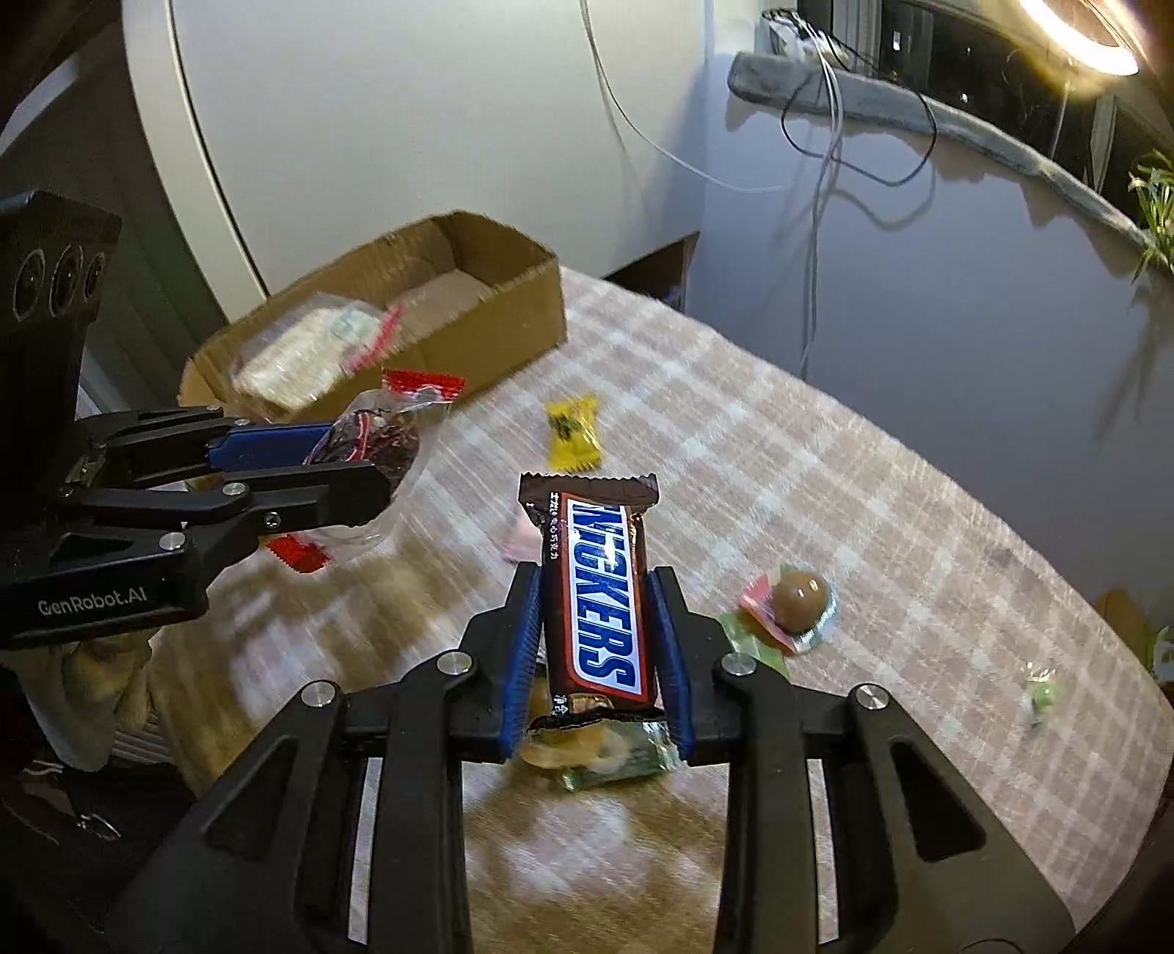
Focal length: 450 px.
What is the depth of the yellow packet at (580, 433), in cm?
24.5
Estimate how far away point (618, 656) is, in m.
0.10
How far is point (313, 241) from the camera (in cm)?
30.2
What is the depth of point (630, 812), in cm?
13.5
